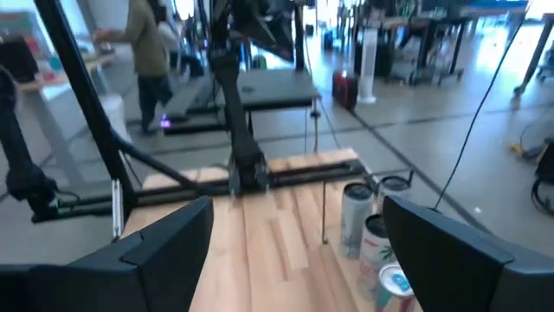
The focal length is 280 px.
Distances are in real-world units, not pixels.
pixel 228,191 → pixel 160,170 length - 20.7 centimetres
pixel 228,191 depth - 86.6 centimetres
pixel 74,122 to pixel 205,180 straight line - 295.9 centimetres
pixel 74,143 depth value - 314.6 centimetres
pixel 531,196 / pixel 74,143 distance - 426.3 centimetres
pixel 205,180 depth (from camera) - 93.8 centimetres
